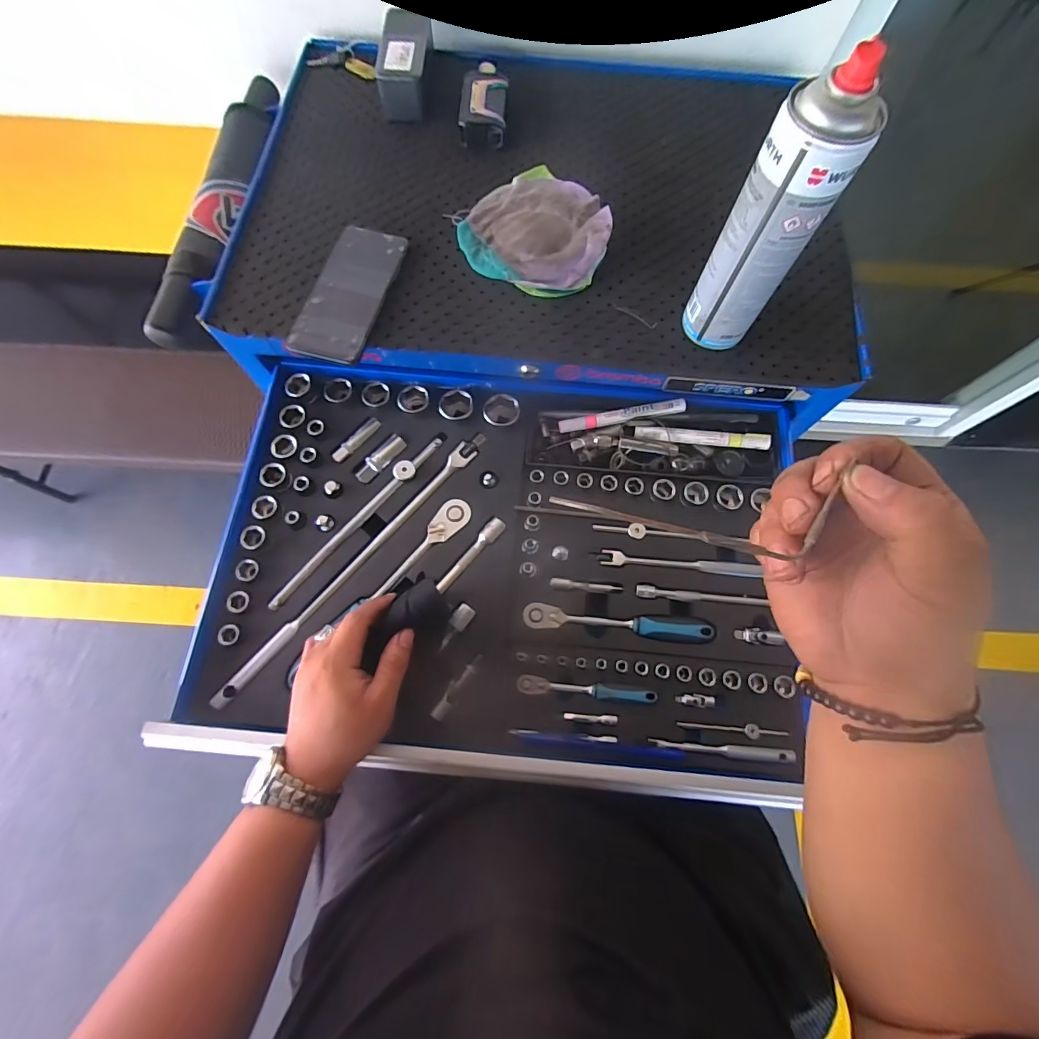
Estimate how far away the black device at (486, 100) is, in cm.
54.7
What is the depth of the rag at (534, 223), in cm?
49.5
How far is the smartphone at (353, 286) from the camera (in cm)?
46.8
